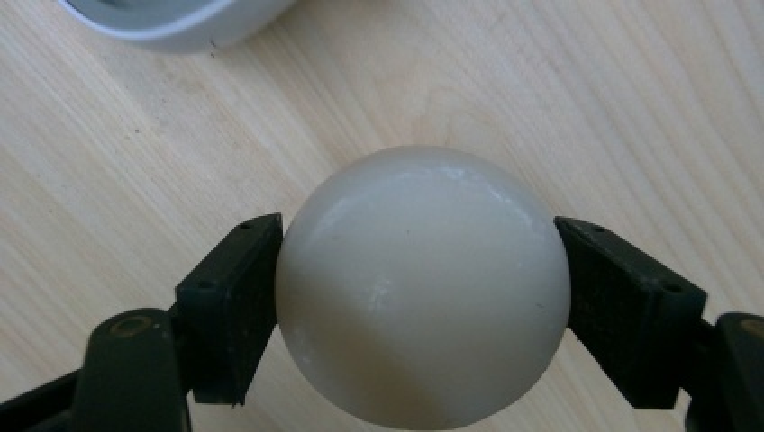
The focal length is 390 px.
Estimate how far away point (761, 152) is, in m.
0.166
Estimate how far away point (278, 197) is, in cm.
16.4
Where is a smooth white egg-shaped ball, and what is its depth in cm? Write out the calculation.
Location: (422, 281)
Edges: (276, 288), (568, 288)
Apparent size = 568 − 276 = 292 px
Physical size ≈ 5.9 cm
Distance = focal length × physical size ÷ apparent size = 390 × 5.9 ÷ 292 = 7.9 cm
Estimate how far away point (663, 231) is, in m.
0.172
